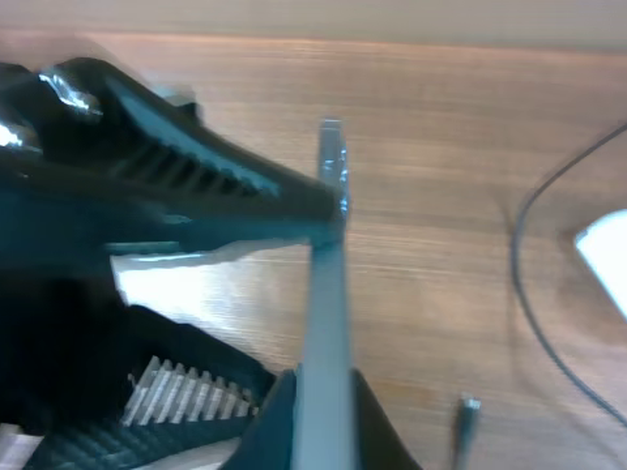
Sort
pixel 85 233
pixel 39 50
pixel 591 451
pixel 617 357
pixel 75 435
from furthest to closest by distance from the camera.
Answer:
pixel 39 50 → pixel 617 357 → pixel 591 451 → pixel 75 435 → pixel 85 233

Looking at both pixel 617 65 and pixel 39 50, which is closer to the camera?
pixel 617 65

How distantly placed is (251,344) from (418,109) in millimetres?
295

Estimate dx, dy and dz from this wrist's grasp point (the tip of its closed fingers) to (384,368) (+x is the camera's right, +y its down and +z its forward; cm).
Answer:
(5.7, 7.5, 25.2)

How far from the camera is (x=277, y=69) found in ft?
1.603

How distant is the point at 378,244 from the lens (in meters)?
0.391

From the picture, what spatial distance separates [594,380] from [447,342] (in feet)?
0.383

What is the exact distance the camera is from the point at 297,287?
1.249 ft

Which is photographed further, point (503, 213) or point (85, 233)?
point (503, 213)

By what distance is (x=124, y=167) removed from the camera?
9.4 cm

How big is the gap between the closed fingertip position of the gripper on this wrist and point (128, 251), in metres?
0.050

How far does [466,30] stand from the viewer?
0.472 m

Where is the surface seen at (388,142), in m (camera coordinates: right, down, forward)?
(0.078, -0.095, 0.435)

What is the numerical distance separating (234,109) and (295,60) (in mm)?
95

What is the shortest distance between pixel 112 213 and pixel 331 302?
44 mm

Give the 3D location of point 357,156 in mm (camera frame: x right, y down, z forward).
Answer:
(45, -81, 432)

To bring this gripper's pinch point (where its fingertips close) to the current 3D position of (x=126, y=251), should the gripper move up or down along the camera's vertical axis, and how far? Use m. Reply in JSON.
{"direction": "up", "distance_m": 0.032}

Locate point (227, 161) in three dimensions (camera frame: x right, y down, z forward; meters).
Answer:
(-0.020, -0.017, 0.099)

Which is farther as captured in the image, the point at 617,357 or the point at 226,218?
the point at 617,357

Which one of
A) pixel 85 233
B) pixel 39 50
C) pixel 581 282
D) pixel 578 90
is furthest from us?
pixel 39 50

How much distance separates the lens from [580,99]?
1.441 ft

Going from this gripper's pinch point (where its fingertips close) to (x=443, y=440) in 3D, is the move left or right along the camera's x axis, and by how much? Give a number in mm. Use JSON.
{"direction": "right", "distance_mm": 98}

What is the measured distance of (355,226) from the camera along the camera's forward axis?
0.400 meters

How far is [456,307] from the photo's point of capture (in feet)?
1.188

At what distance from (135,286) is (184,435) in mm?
301

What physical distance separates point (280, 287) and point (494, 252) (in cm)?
19.6

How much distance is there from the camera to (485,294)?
1.195 feet
